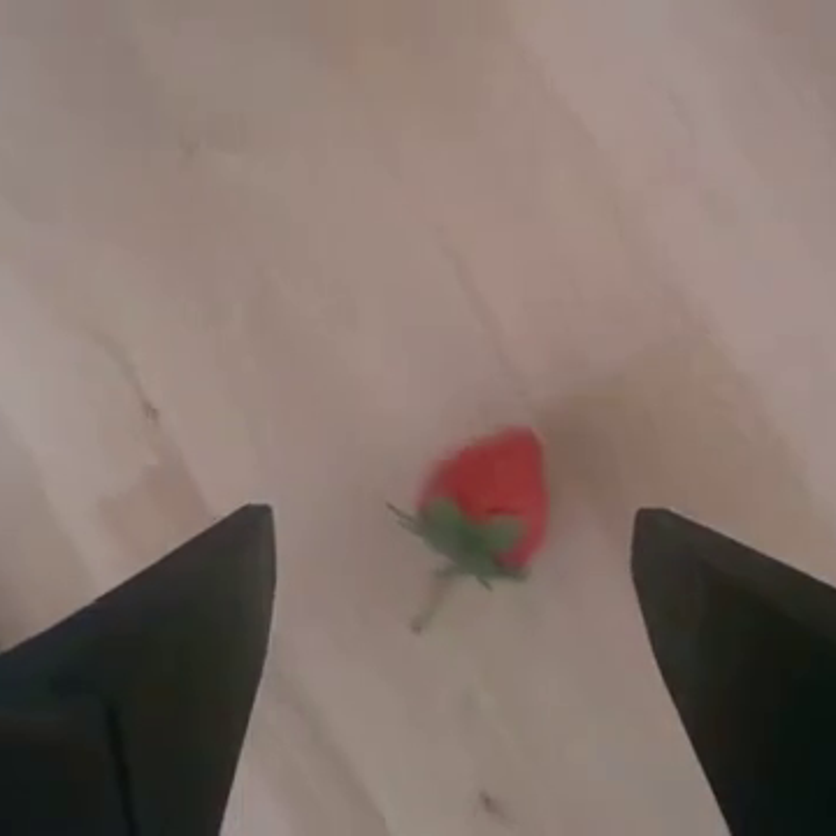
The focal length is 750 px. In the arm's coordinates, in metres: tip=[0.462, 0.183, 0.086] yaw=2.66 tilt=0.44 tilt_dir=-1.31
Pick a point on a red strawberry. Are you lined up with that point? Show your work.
Red strawberry: pixel (486, 512)
Where the gripper would land: (540, 482)
Gap right in the picture: about -0.011 m
Gap up in the picture: about -0.007 m
Picture right, in the arm's axes = (cos(yaw), sin(yaw)) = (cos(2.66), sin(2.66)) = (-0.886, 0.463)
Picture up, in the arm's axes = (-sin(yaw), cos(yaw)) = (-0.463, -0.886)
Move = gap right * picture right + gap up * picture up = -0.011 * (-0.886, 0.463) + (-0.007) * (-0.463, -0.886) = (0.013, 0.001) m
Goal = tip + move = (0.462, 0.183) + (0.013, 0.001) = (0.475, 0.184) m
Distance to move = sqrt(0.013^2 + 0.001^2) = 0.013 m
Lined up (within 0.02 m)? 0.013 < 0.02, so yes
